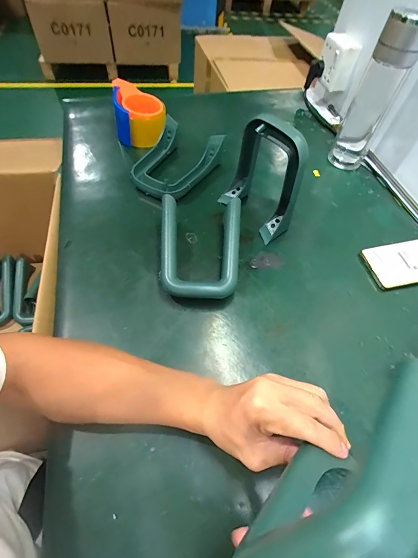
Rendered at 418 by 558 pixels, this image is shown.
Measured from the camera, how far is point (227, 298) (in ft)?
1.356

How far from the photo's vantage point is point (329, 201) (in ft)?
1.789

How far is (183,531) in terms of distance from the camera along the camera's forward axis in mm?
270

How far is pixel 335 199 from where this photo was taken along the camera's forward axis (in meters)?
0.549

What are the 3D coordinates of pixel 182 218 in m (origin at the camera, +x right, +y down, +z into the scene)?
(-0.045, -0.104, 0.492)

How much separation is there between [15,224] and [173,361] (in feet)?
1.568

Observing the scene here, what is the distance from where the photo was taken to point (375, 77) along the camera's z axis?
482 mm

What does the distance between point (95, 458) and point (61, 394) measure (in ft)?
0.275

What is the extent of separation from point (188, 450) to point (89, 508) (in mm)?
106

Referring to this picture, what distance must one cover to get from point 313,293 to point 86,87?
2.423m

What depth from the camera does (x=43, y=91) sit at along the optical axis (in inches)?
78.48

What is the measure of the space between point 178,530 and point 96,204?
1.525ft

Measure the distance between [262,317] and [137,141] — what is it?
1.532 feet

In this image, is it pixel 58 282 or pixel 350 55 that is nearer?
pixel 58 282

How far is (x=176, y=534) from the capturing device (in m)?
0.269

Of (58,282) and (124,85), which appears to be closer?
(58,282)

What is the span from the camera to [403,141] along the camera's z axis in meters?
0.543

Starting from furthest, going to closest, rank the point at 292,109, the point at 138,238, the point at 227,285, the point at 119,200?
the point at 292,109, the point at 119,200, the point at 138,238, the point at 227,285

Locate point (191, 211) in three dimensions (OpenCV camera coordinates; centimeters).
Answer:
(-3.2, -12.1, 51.4)

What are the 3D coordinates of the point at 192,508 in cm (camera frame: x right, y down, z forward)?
(-1.6, 22.4, 28.1)

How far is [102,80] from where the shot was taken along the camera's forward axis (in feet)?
6.427

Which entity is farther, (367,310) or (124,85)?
(124,85)

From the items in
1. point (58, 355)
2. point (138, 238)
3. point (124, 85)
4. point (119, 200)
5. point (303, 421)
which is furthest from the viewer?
point (124, 85)
